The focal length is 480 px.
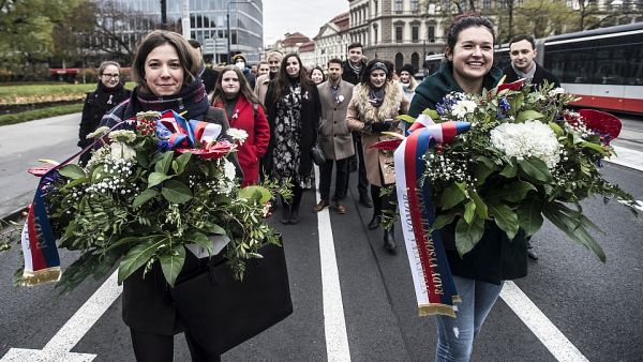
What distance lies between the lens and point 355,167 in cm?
985

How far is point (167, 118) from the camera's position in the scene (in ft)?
6.77

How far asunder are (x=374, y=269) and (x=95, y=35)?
195 ft

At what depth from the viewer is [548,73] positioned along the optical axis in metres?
5.09

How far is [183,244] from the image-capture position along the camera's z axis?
1860 millimetres

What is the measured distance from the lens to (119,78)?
621 centimetres

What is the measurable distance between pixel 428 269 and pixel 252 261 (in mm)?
769

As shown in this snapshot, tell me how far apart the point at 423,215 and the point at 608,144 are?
0.86 metres

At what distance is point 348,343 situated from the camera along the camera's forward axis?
3.40 meters

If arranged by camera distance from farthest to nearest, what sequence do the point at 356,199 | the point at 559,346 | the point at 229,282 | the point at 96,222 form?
1. the point at 356,199
2. the point at 559,346
3. the point at 229,282
4. the point at 96,222

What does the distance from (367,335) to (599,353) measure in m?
1.56

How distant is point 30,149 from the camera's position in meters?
11.5

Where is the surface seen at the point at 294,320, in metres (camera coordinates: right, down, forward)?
(-0.21, 1.09, 3.76)

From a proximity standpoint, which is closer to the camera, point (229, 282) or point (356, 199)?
point (229, 282)

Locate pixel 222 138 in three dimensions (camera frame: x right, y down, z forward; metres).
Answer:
(-0.52, -0.22, 2.51)

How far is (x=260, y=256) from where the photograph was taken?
6.66ft

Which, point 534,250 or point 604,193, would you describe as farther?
point 534,250

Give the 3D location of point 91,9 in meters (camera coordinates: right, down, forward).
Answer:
(-25.10, -18.78, 52.62)

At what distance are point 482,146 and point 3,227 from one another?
2123mm

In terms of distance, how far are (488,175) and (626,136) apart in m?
14.0

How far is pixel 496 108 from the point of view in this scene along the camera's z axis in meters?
2.01

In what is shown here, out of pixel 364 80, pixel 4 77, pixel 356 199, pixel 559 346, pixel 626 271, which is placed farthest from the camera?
pixel 4 77

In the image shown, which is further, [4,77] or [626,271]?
[4,77]
